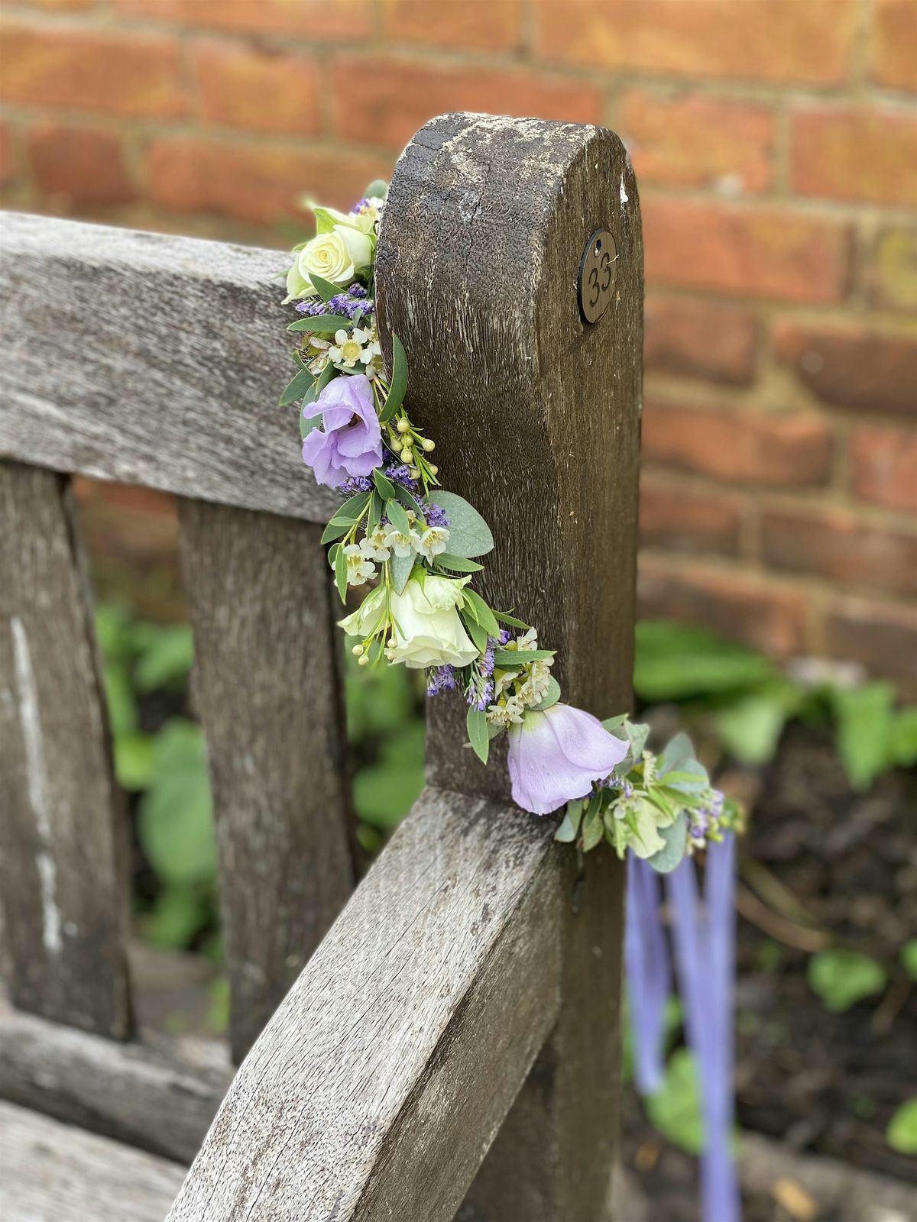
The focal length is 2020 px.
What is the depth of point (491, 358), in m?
0.698
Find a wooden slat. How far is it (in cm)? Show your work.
Pixel: (268, 745)
Edge pixels: (248, 1048), (254, 515)
Apparent size = √((254 − 248)² + (1048 − 515)²) = 533 px
Physical size ≈ 23.0 cm
Depth = focal length × physical size ÷ apparent size = 2020 × 23.0 ÷ 533 = 87.2 cm
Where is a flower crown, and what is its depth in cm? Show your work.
Pixel: (442, 572)
Edge pixels: (290, 269), (662, 871)
Apparent size = √((662 − 290)² + (871 − 269)²) = 708 px
Physical size ≈ 25.3 cm
Depth = focal length × physical size ÷ apparent size = 2020 × 25.3 ÷ 708 = 72.2 cm
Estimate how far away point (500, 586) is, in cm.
75.9
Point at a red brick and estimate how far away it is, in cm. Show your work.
Pixel: (445, 92)
Edge pixels: (335, 97), (599, 97)
Apparent size = 599 − 335 = 264 px
Physical size ≈ 17.3 cm
Depth = focal length × physical size ÷ apparent size = 2020 × 17.3 ÷ 264 = 132.4 cm
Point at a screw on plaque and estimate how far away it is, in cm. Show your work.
Pixel: (597, 275)
Edge pixels: (591, 321), (603, 230)
Apparent size = √((603 − 591)² + (321 − 230)²) = 92 px
Physical size ≈ 3.3 cm
Depth = focal length × physical size ÷ apparent size = 2020 × 3.3 ÷ 92 = 72.5 cm
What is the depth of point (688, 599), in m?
1.468
